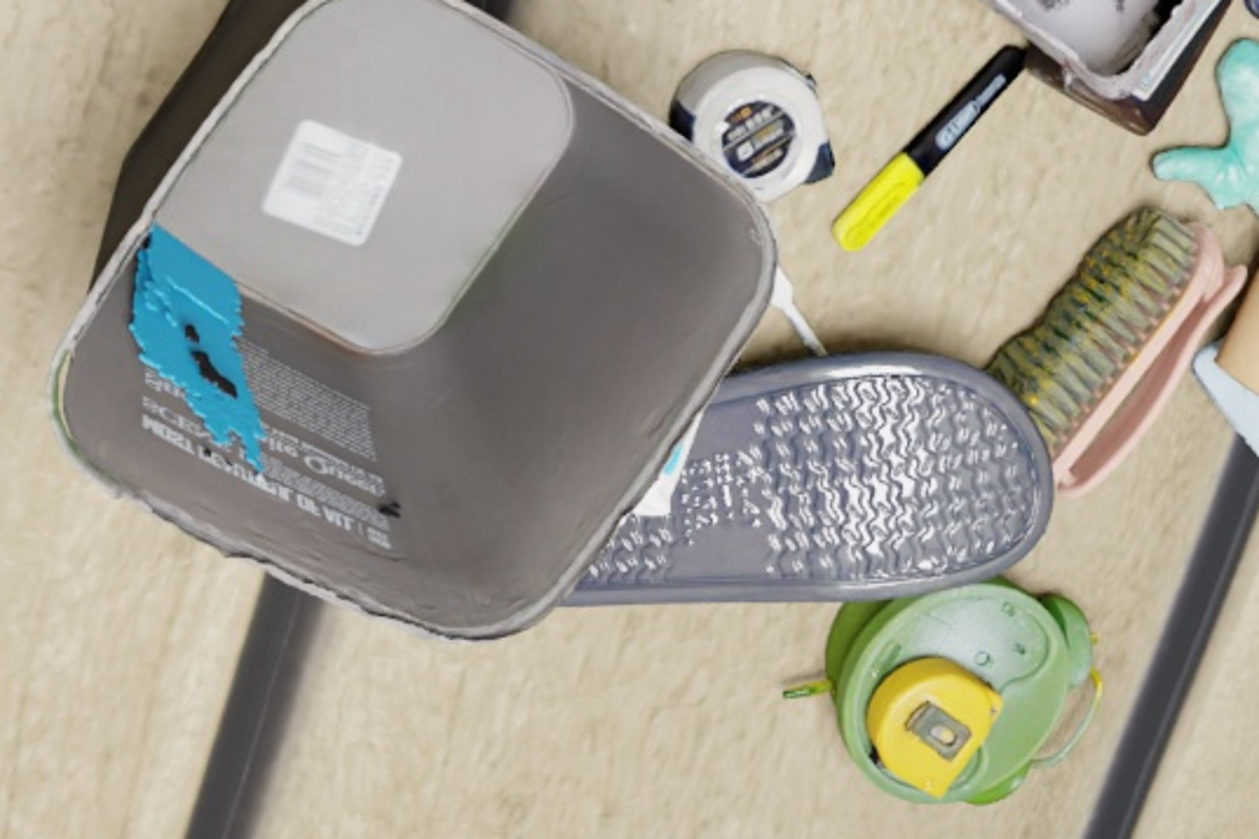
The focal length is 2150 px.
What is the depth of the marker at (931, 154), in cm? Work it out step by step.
Edges: (1022, 47), (838, 245)
True size parallel to the image plane ≈ 12.4 cm
Size in pixels = √((1022 − 838)² + (245 − 47)²) = 270 px
Distance from the camera = focal length × true size / size in pixels = 2150 × 12.4 / 270 = 98.7 cm
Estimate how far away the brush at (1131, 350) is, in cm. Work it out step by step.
Edges: (1215, 235), (1038, 430)
True size parallel to the image plane ≈ 12.6 cm
Size in pixels = √((1215 − 1038)² + (430 − 235)²) = 263 px
Distance from the camera = focal length × true size / size in pixels = 2150 × 12.6 / 263 = 103.0 cm
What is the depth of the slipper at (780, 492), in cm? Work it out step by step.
Edges: (620, 520), (1051, 514)
True size parallel to the image plane ≈ 19.5 cm
Size in pixels = √((1051 − 620)² + (520 − 514)²) = 431 px
Distance from the camera = focal length × true size / size in pixels = 2150 × 19.5 / 431 = 97.3 cm
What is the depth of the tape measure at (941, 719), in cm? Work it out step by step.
Edges: (962, 666), (888, 776)
True size parallel to the image plane ≈ 6.1 cm
Size in pixels = √((962 − 888)² + (776 − 666)²) = 133 px
Distance from the camera = focal length × true size / size in pixels = 2150 × 6.1 / 133 = 98.6 cm
